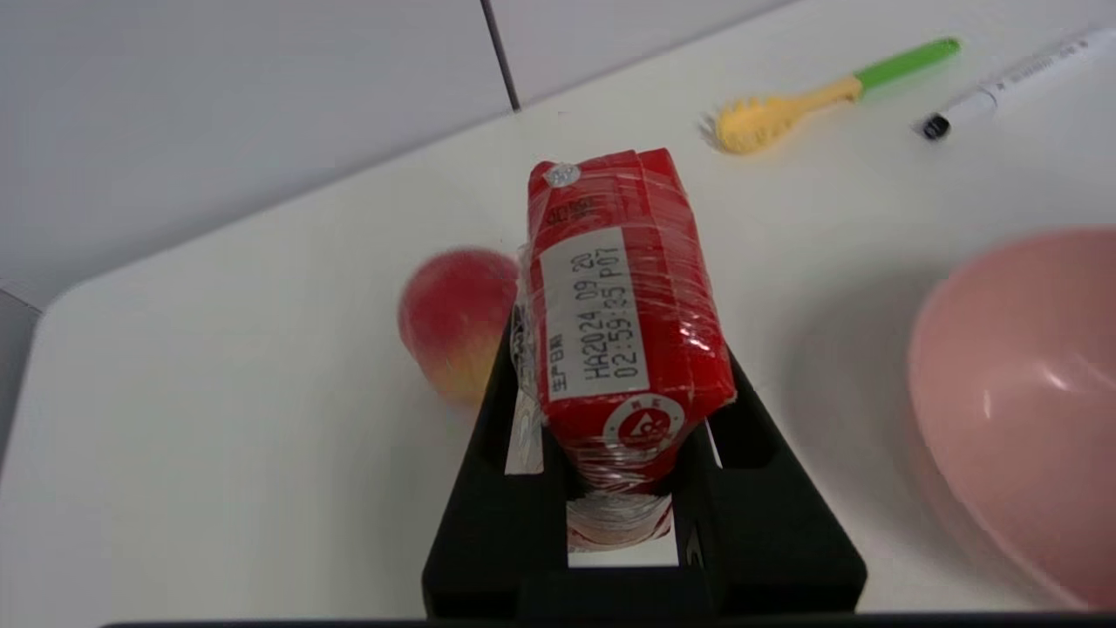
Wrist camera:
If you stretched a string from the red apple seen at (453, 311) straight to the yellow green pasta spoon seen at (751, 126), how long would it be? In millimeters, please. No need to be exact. 232 mm.
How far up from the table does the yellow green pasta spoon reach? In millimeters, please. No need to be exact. 17 mm.
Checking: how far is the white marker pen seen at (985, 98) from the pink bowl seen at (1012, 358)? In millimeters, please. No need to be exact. 186 mm.
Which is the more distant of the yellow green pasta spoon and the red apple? The yellow green pasta spoon.
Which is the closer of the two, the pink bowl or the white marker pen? The pink bowl.
